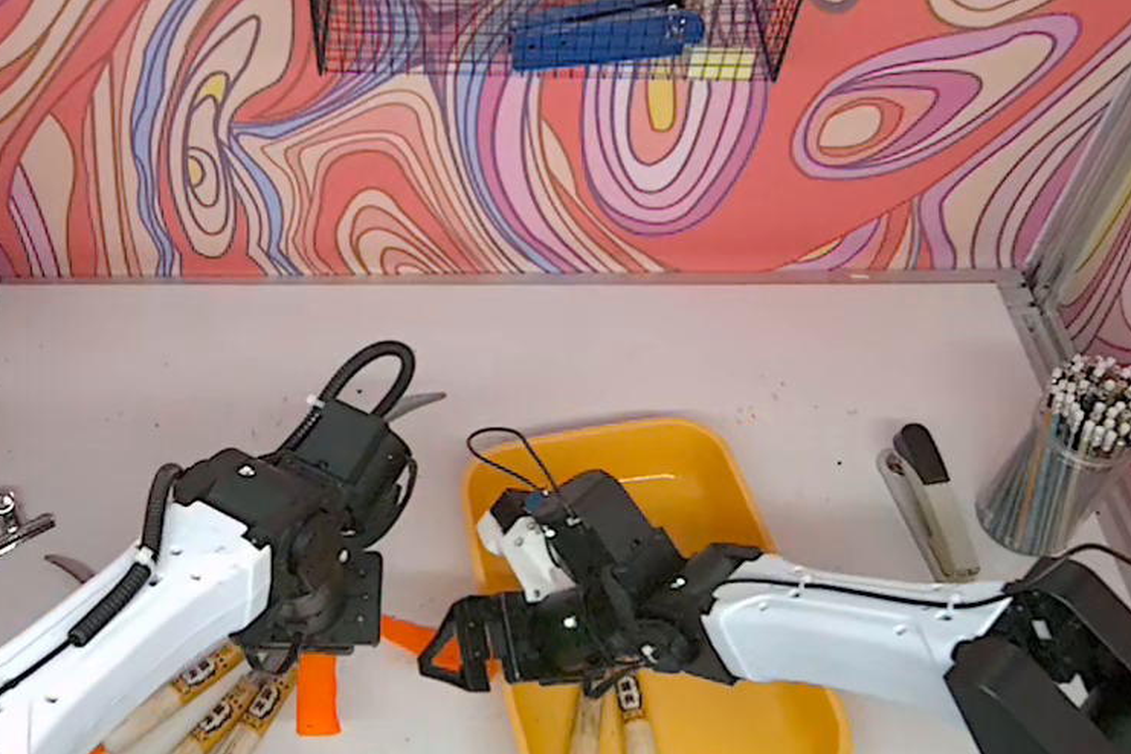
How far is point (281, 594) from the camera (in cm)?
60.5
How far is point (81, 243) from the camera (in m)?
1.230
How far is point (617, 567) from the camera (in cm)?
72.8
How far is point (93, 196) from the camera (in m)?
1.176
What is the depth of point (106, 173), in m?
1.152
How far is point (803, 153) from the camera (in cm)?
115.5
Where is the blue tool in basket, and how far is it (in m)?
(661, 22), 0.881 m
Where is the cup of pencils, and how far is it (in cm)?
(1095, 412), 88.1 cm
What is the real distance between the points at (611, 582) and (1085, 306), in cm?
78.9
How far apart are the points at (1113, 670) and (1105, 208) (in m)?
0.801
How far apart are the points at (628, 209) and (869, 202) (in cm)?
25.8
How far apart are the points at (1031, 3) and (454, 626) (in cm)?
77.4
